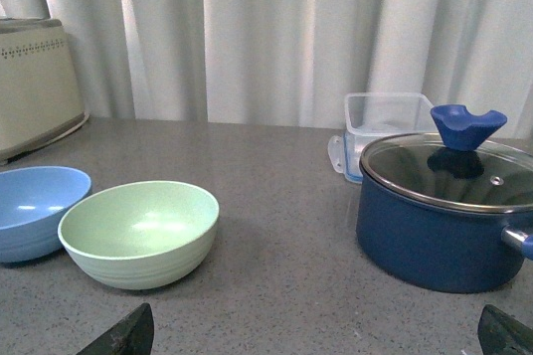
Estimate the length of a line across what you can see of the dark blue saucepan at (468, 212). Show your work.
Physical size ≈ 17.0 cm
Edges: (440, 106), (490, 290)
Apparent size = sqrt((490 - 440)^2 + (290 - 106)^2) = 191 px
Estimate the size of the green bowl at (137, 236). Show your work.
Physical size ≈ 12.9 cm
Edges: (59, 235), (215, 235)
Apparent size = 215 - 59 = 156 px
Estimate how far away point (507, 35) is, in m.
0.64
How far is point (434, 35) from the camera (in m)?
0.67
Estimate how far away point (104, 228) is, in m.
0.39
